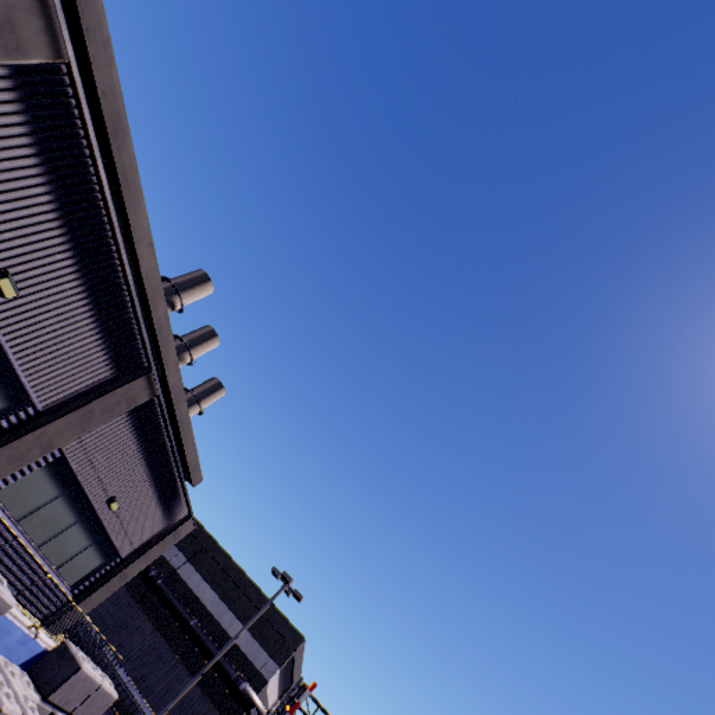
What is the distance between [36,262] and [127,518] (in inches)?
373

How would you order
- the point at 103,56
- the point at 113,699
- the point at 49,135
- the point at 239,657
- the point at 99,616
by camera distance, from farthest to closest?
the point at 239,657 > the point at 99,616 > the point at 113,699 > the point at 103,56 > the point at 49,135

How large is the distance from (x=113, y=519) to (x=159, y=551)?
3396mm

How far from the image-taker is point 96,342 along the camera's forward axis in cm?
1065

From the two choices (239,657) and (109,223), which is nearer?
(109,223)

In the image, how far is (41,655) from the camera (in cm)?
1264

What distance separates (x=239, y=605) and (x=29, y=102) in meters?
36.7

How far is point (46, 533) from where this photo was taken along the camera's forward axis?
42.4 ft

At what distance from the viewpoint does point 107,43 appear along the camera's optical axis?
1376 cm

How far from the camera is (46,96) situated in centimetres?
745

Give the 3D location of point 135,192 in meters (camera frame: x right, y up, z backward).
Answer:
(-8.22, 6.15, -16.88)

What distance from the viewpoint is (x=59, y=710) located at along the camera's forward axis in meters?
13.0

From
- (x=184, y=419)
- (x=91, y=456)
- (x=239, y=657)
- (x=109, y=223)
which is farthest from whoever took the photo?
(x=239, y=657)

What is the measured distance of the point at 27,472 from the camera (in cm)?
1120

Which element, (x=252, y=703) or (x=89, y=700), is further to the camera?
(x=252, y=703)

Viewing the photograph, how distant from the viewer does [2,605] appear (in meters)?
9.14

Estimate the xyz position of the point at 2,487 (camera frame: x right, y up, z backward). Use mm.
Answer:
(-8202, -2979, -10924)

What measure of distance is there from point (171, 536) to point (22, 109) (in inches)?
575

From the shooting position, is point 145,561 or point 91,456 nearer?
point 91,456

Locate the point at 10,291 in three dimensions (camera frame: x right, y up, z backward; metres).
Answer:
(-6.34, 1.23, -8.53)

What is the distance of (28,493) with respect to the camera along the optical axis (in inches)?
462

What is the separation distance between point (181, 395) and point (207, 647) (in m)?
19.4

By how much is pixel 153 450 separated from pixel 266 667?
26.6 metres
